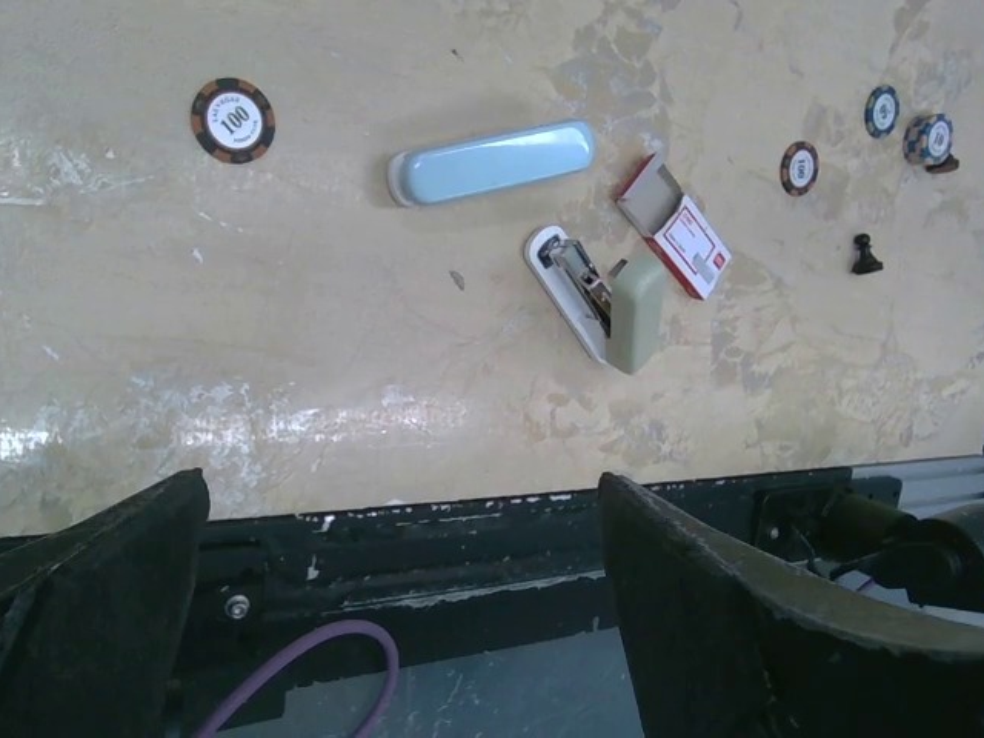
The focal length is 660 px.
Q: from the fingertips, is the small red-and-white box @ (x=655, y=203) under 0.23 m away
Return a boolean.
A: false
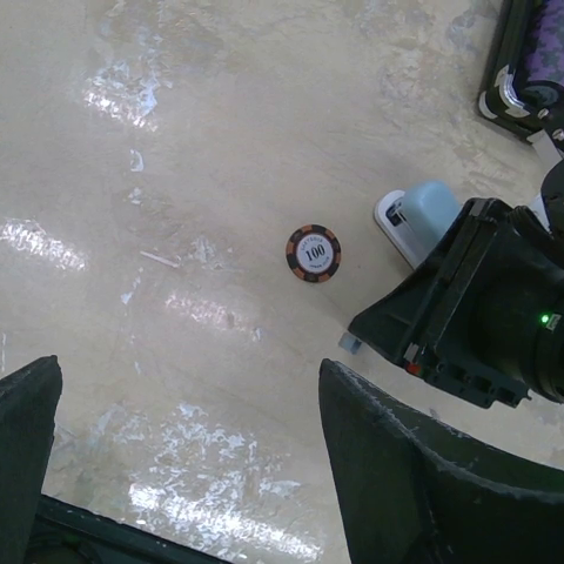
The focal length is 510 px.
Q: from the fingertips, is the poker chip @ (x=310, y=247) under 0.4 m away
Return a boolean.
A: true
